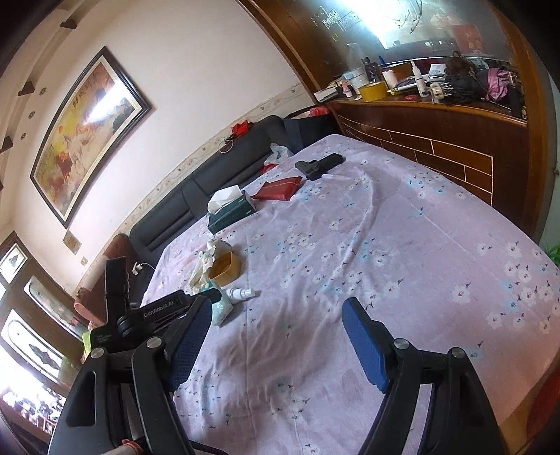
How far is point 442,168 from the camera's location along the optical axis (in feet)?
1.507

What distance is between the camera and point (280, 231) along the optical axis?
468 millimetres

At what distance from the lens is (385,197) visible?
351 millimetres

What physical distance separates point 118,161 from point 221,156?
106.8 cm

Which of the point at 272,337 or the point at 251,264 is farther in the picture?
the point at 251,264

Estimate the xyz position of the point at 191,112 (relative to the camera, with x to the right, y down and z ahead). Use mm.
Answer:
(-697, -1068, 1439)

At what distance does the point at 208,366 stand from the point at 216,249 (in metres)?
0.251

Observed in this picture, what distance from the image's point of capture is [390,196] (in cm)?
34.3

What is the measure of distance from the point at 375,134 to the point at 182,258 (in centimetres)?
86.3

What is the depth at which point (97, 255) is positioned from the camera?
80.72 inches

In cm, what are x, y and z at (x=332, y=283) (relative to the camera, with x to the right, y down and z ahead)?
(8.0, 5.9, 29.6)

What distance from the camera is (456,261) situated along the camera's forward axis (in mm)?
197

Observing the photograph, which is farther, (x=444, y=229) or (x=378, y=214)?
(x=378, y=214)

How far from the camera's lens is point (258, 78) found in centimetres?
135.9

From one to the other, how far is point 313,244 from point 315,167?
0.892 ft

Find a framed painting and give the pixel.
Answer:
(84, 137)

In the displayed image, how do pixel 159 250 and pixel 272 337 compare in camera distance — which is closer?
pixel 272 337

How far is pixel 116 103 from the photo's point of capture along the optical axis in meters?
1.203
